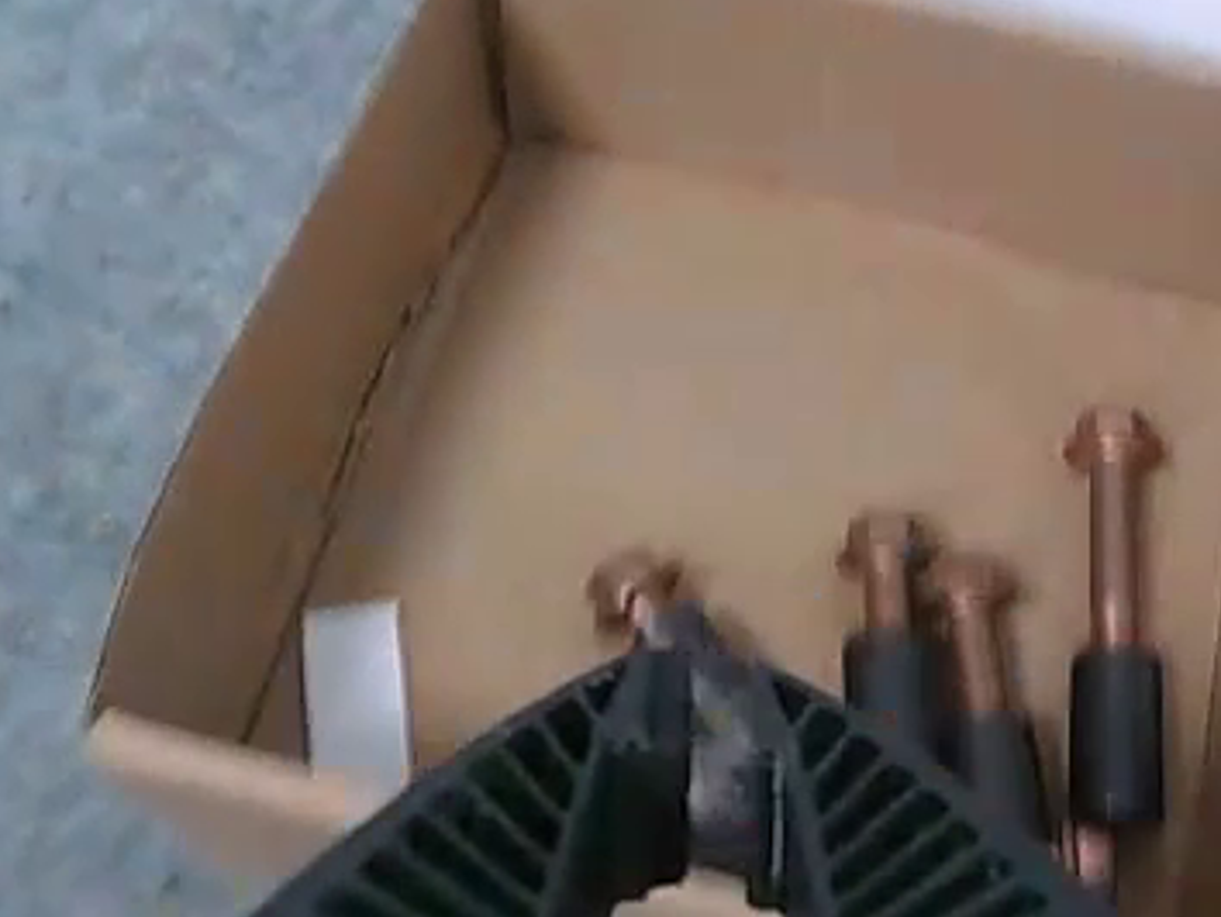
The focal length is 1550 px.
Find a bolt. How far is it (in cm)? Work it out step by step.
Position in the image: (1112, 449)
Edges: (1112, 408), (1112, 646)
Size in pixels = 646 - 408 = 238 px
Physical size ~ 5.1 cm
Depth = focal length * physical size / size in pixels = 1550 * 5.1 / 238 = 33.2 cm
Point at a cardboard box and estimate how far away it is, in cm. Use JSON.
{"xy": [691, 253], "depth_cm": 35.4}
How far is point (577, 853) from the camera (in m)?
0.11
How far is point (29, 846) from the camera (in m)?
0.28
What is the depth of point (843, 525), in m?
0.33
